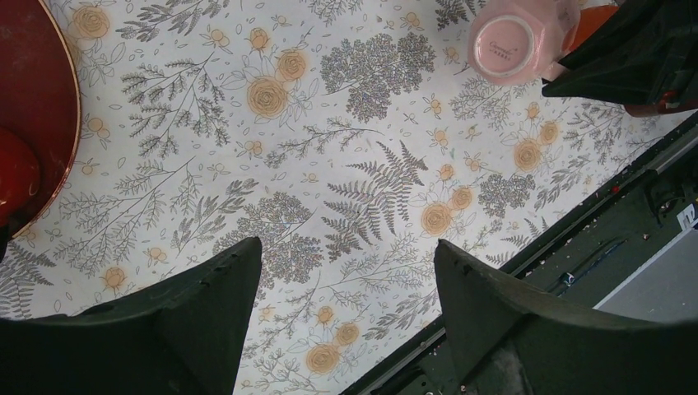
Input: Which side edge of the frame is the glossy red mug seen at <20, 172> closest to: right or left?
Output: Left
Input: Which way should the camera turn, right or left, for the glossy red mug seen at <20, 172> to still be visible after whatever is at the centre of the current view has left the frame?
Output: Left
